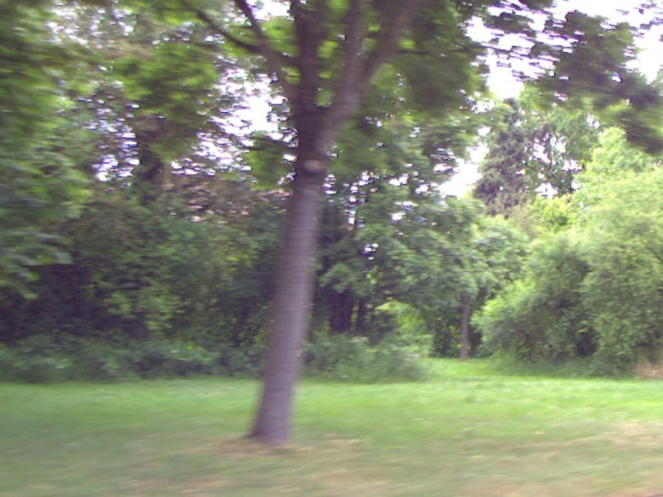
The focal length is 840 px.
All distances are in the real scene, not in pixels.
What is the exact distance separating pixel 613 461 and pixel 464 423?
2.66 meters

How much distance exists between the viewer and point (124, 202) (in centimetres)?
1820

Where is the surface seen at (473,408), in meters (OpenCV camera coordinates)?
(1.89, 2.04, 11.00)

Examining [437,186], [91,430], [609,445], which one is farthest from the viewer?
[437,186]

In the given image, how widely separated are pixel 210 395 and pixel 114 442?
5.33 metres

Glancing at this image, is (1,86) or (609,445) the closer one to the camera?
(609,445)

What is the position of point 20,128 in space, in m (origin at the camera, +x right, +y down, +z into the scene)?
(-4.61, -1.70, 12.88)

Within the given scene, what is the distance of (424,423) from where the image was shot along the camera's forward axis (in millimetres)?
9496

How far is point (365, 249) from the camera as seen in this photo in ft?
70.2

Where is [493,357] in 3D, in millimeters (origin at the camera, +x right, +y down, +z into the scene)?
(5025, 3251, 25826)

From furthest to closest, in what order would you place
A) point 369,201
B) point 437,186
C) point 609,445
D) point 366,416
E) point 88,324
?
point 437,186, point 88,324, point 369,201, point 366,416, point 609,445

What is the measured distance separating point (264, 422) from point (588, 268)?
15.0m

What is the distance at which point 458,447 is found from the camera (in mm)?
7902

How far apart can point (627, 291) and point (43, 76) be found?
14.7 m

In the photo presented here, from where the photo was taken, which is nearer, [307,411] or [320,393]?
[307,411]

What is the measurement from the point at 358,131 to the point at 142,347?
417 inches

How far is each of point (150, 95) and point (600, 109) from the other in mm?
5324

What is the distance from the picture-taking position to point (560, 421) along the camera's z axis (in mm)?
9588

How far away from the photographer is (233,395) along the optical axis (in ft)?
43.1

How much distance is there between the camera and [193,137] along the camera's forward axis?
400 inches

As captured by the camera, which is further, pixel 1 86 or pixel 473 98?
pixel 1 86

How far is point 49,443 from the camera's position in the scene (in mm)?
7837

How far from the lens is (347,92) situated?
8.18 meters
